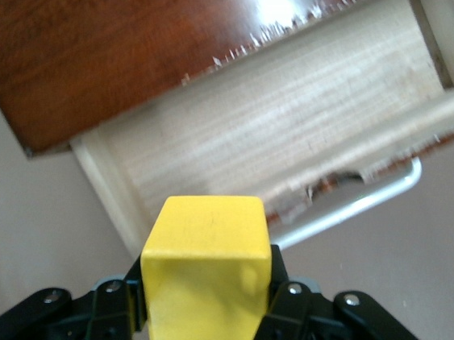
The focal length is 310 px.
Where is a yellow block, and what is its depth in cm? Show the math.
Position in the image: (206, 251)
Endpoints: (141, 268), (270, 268)
Size in pixels = 270 - 141 = 129 px
Physical size: about 4.9 cm
Depth = focal length * physical size / size in pixels = 310 * 4.9 / 129 = 11.8 cm
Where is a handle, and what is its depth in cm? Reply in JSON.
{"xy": [314, 221], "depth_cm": 25.4}
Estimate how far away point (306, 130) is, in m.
0.288
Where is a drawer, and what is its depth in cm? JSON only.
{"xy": [359, 90], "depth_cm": 28.5}
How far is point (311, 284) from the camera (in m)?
0.382
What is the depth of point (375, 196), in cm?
25.2
